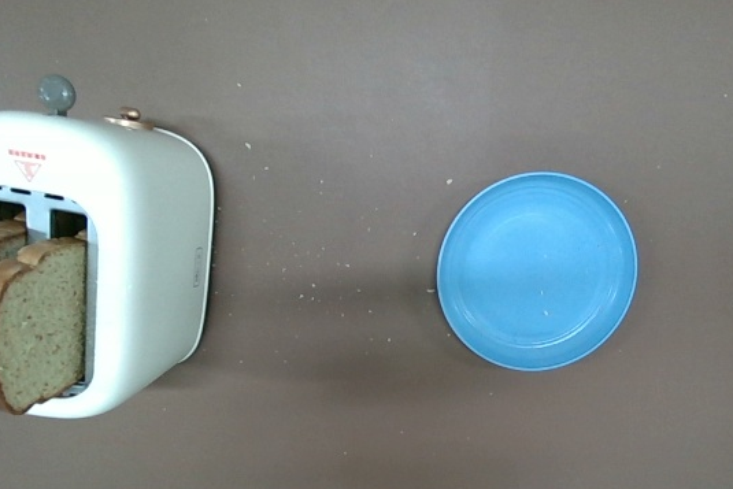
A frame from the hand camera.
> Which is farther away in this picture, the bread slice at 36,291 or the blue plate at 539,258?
the blue plate
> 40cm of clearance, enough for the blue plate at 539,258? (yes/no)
yes
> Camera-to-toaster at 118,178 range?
around 36.7cm
